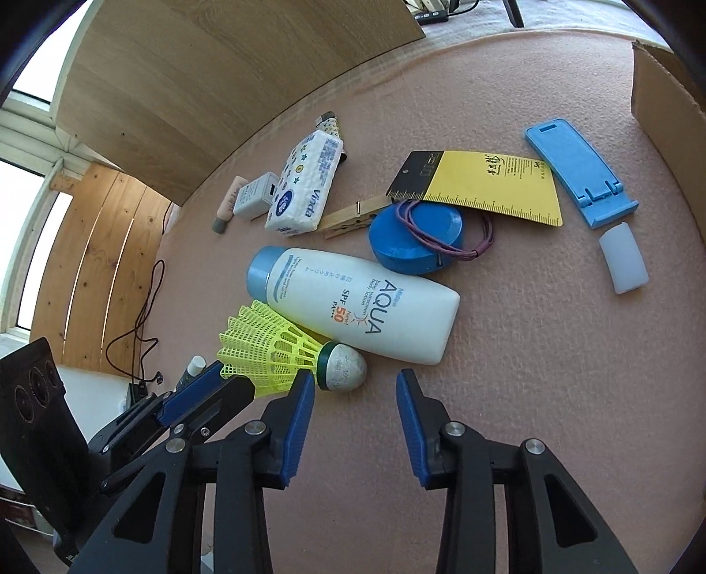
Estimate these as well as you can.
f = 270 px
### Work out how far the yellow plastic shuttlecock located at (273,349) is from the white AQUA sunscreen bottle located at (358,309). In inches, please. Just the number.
2.0

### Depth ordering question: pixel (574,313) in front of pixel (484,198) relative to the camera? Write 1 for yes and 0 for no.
1

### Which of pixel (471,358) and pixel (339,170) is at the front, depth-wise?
pixel (471,358)

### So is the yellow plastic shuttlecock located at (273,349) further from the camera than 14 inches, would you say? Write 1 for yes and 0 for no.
0

